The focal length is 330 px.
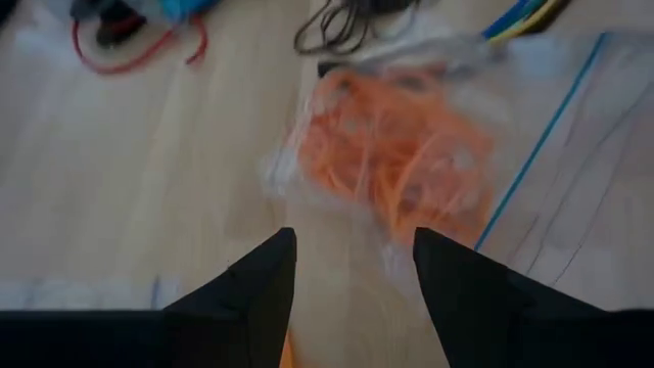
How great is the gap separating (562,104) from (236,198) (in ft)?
0.702

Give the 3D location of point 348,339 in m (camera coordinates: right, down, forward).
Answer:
(0.010, 0.080, 0.172)

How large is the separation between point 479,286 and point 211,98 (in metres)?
0.267

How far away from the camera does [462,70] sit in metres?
0.224

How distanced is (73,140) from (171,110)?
10.8 centimetres

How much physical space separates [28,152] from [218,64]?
0.687 feet

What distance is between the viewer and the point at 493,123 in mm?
202

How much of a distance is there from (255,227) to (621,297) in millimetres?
194

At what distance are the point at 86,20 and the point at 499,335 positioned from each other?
1.450ft

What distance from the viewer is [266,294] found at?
7.1cm

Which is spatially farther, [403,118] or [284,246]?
[403,118]

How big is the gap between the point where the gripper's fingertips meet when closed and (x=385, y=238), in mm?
84

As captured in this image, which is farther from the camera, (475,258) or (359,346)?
(359,346)

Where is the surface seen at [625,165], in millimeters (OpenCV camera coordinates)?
(156, -11, 172)

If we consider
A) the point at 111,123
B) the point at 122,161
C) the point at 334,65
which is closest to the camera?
the point at 334,65

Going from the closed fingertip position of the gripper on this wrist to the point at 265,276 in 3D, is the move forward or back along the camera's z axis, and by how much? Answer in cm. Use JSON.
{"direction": "back", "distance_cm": 3.7}

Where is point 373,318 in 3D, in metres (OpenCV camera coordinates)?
(0.023, 0.069, 0.173)

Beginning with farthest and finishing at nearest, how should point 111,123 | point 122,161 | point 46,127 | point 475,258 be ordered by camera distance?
point 46,127, point 111,123, point 122,161, point 475,258

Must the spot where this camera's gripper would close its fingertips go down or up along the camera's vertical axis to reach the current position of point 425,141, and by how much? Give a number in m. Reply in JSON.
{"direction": "up", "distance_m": 0.048}

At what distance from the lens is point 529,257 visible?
0.166m

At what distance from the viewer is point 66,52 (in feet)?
1.261

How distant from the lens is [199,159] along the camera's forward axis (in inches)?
10.00

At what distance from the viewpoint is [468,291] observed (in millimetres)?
75

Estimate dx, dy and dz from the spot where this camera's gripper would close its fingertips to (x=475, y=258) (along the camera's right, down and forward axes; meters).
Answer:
(0.027, -0.001, -0.026)

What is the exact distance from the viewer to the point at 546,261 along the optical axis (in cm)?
16.3

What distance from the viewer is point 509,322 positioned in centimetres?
6.1
